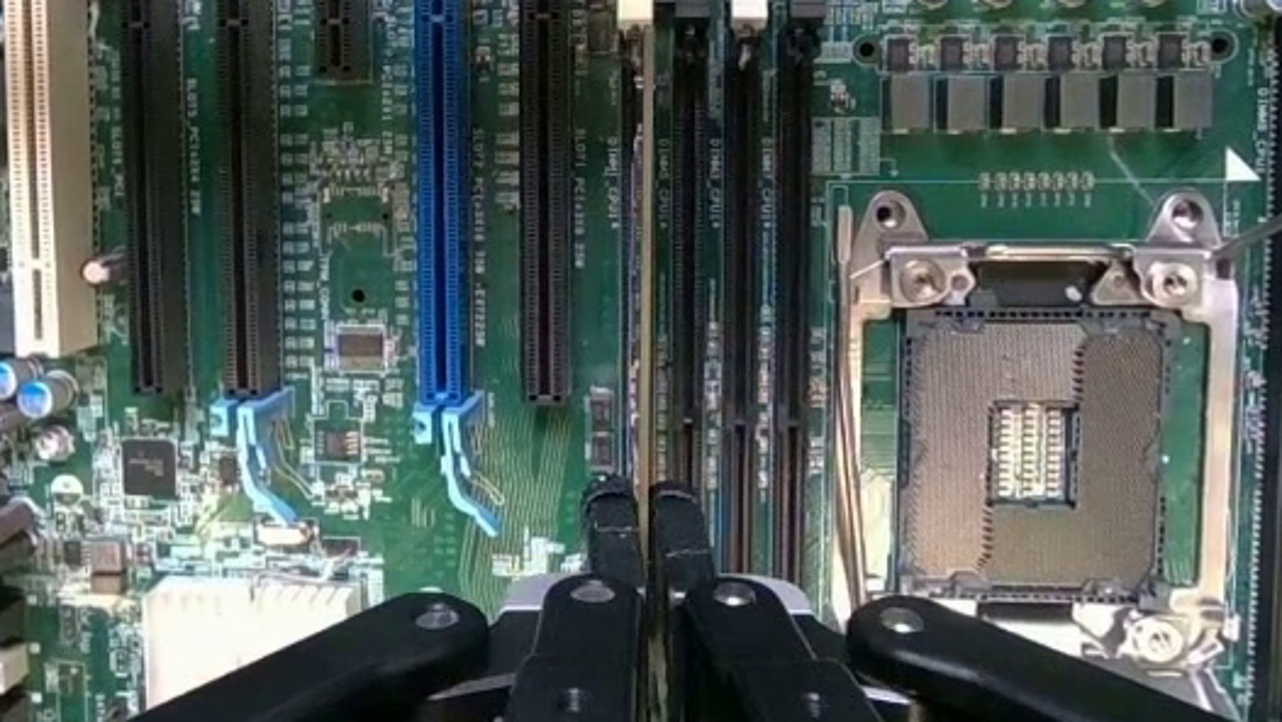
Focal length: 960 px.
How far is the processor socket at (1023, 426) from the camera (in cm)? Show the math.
True size ≈ 7.7 cm
Edges: (834, 424), (1234, 430)
Size in the image = √((1234 - 834)² + (430 - 424)²) = 400 px
Distance = focal length · true size / size in the image = 960 · 7.7 / 400 = 18.5 cm
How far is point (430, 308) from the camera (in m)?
0.192
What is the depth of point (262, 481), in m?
0.192
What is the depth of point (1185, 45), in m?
0.182
